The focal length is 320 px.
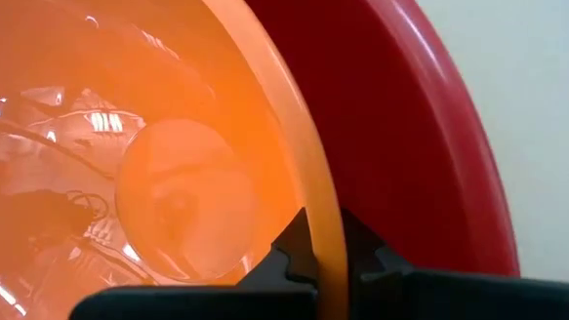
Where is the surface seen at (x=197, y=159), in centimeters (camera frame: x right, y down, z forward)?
(-3.7, 0.0, 13.5)

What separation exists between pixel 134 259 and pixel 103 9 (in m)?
0.108

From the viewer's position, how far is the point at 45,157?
0.479 ft

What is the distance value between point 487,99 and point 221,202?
5.57 inches

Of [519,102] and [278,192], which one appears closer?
[278,192]

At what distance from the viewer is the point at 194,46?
118 mm

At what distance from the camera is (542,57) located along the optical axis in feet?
0.507

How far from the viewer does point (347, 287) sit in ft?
0.219

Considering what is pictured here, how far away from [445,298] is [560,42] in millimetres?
176

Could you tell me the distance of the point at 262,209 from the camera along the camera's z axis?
0.127m

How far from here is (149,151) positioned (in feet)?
0.459

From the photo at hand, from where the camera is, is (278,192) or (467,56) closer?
(278,192)

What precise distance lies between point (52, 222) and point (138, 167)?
0.172ft

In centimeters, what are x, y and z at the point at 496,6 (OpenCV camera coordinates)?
(10.6, -7.7, 16.1)

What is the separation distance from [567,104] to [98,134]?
0.220 meters

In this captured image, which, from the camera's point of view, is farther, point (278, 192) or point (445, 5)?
point (445, 5)

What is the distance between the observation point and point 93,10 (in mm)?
126

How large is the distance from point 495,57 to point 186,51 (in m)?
0.149

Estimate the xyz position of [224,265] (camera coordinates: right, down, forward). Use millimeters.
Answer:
(-26, 46, 135)

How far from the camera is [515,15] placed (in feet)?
0.520

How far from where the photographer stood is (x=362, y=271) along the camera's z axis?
62 mm
